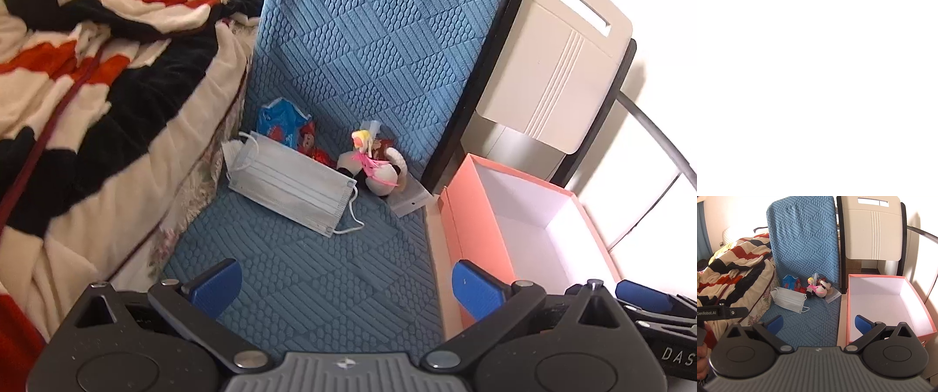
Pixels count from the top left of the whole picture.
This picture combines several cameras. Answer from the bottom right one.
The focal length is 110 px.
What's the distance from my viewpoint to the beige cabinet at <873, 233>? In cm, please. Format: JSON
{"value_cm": 42.0}
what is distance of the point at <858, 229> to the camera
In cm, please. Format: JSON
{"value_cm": 42.4}
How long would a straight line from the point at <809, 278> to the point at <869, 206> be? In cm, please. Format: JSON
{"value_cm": 46.1}
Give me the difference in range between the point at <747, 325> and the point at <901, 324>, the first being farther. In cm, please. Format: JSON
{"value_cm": 33.6}
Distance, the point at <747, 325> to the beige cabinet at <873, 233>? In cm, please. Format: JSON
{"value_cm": 70.5}
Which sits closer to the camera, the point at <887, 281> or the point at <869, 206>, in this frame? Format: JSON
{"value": "point at <869, 206>"}
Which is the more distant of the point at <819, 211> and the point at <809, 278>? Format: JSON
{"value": "point at <809, 278>"}
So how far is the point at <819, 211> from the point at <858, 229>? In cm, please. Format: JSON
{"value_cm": 19.1}
